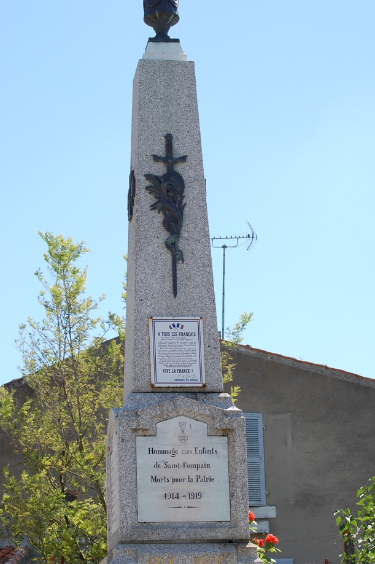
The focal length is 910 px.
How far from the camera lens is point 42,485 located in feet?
32.6

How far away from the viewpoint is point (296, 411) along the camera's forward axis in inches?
553

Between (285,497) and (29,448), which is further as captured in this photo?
(285,497)

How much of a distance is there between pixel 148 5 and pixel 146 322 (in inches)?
111

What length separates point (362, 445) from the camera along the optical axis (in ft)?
45.8

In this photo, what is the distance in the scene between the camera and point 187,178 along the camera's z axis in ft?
24.2

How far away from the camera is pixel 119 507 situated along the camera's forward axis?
6.44 metres

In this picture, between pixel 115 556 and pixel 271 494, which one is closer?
pixel 115 556

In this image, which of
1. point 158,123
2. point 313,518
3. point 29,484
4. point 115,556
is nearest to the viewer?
point 115,556

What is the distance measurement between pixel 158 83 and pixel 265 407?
7.49 meters

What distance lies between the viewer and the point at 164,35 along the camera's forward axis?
785 centimetres

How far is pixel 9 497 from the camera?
10155 mm

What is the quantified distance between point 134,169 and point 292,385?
7.36 meters

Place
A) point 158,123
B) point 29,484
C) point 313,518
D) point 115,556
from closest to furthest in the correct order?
1. point 115,556
2. point 158,123
3. point 29,484
4. point 313,518

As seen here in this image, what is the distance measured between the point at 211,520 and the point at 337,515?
25.0ft

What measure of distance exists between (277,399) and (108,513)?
7104 millimetres

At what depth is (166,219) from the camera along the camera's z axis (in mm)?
7230

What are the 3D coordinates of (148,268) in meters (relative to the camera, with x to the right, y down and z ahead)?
(-0.30, -0.11, 7.11)

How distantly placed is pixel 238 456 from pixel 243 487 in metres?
0.22

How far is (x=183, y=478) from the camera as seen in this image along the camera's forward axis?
652cm

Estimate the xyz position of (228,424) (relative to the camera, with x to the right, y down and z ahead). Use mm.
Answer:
(297, 1049, 6680)

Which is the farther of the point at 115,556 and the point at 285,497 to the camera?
the point at 285,497

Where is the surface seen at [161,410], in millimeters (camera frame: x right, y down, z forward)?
(-192, 935, 6634)
